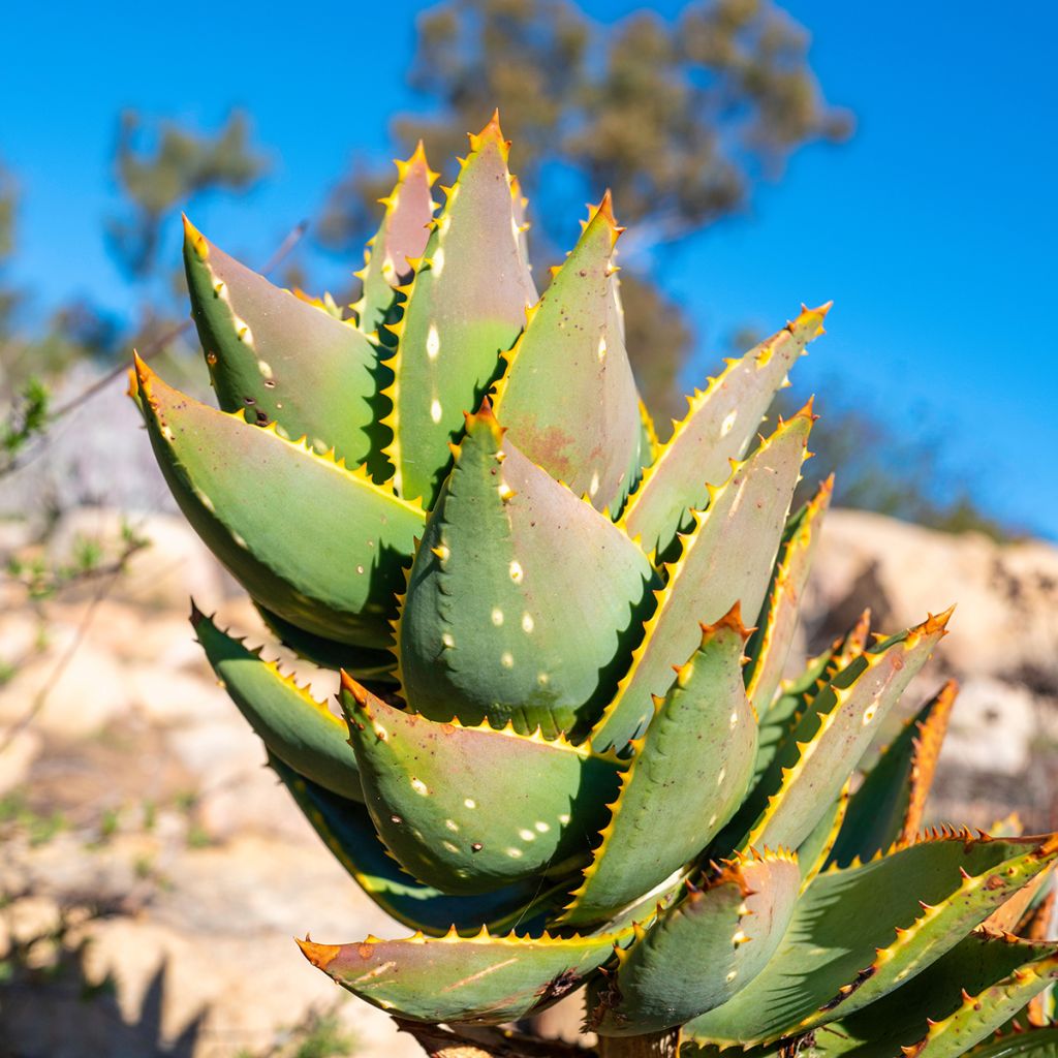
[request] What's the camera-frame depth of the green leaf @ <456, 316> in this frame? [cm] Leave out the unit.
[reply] 60.0
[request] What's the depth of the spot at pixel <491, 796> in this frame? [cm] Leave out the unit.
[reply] 57.5
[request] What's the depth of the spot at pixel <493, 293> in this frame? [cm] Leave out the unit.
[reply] 60.2
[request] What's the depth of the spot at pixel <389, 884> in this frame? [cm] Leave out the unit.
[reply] 61.1
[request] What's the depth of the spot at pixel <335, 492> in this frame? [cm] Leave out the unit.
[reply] 59.0
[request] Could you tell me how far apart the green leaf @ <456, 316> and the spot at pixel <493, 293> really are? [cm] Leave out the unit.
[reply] 1.6
